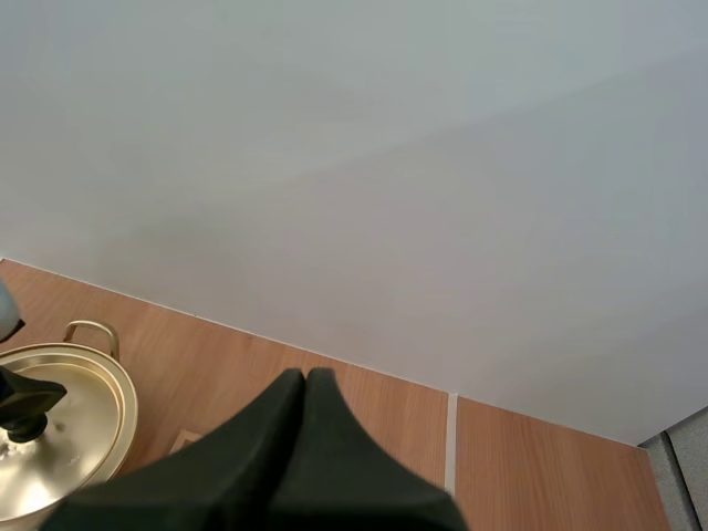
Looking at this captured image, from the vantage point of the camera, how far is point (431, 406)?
21.20 inches

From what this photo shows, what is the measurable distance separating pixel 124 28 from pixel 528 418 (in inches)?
23.44

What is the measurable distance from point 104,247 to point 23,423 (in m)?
0.217

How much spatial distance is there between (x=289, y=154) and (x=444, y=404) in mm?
366

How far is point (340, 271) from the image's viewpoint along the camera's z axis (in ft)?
1.463

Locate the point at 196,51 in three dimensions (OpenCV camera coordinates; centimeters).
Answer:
(-11.9, -16.3, 31.6)

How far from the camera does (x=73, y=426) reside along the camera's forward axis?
0.368 meters

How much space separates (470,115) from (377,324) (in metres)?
0.259

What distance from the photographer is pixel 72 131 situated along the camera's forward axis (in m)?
0.388

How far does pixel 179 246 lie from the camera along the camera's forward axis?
0.468 meters

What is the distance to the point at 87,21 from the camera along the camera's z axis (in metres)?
0.316

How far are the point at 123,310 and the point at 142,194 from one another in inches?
7.38

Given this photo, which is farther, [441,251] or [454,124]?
[441,251]

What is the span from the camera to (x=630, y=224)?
1.128ft

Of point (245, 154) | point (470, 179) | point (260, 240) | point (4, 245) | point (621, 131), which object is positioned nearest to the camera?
point (621, 131)

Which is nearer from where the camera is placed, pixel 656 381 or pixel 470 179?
pixel 470 179

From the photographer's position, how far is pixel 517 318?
44.1cm

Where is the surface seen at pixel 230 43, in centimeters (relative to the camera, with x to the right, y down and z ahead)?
(-9.1, -16.3, 30.7)

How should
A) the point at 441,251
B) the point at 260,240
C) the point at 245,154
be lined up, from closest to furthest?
the point at 245,154
the point at 441,251
the point at 260,240

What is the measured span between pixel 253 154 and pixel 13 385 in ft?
0.822

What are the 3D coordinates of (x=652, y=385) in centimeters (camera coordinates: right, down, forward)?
(33.0, 13.0, 47.4)

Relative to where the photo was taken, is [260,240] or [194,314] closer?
[260,240]

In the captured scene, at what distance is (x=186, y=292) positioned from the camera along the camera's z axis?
0.523 meters
